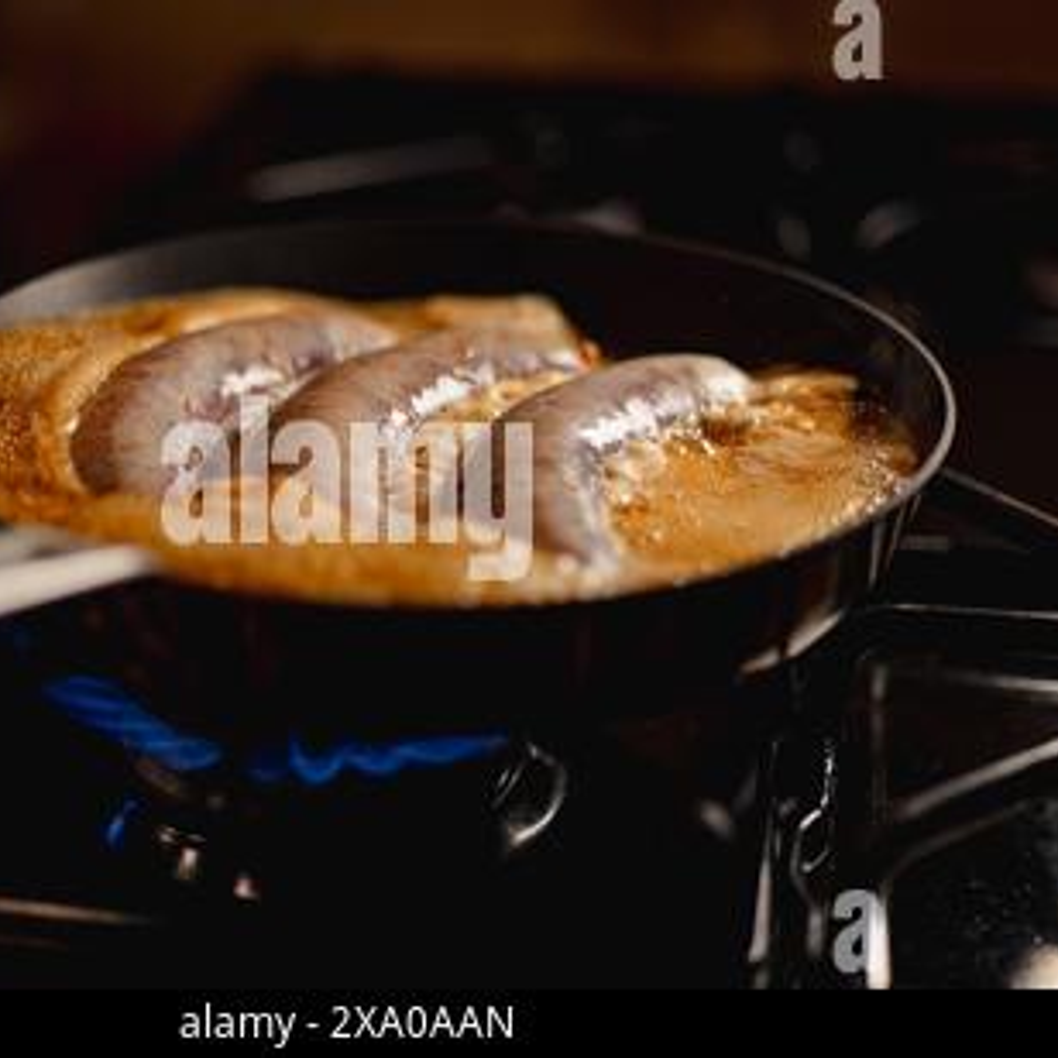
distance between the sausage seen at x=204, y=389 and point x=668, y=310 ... 18.2 centimetres.
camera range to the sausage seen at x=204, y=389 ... 83.6 centimetres.
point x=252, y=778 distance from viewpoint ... 75.9 centimetres.
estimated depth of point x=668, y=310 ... 93.8 centimetres.
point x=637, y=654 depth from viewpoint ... 69.6 centimetres.
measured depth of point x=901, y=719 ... 85.8 centimetres.
